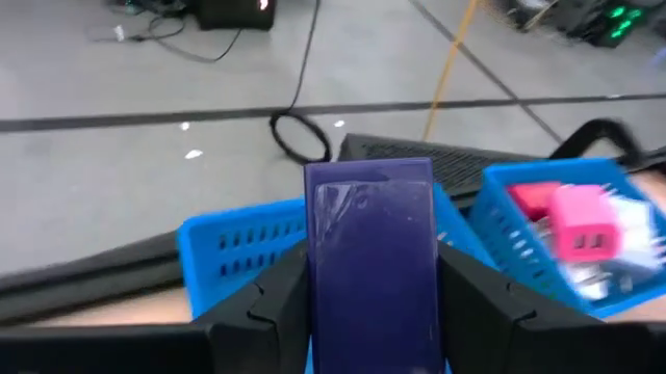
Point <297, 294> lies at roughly 0.07 m from the camera.
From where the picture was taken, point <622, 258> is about 0.23 m away.
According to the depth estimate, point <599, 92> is 2.80 m from the camera.
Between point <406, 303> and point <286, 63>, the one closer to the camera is point <406, 303>.
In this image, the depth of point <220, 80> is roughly 1.68 m.
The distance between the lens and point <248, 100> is 1.65 m.
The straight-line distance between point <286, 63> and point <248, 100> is 0.43 m.
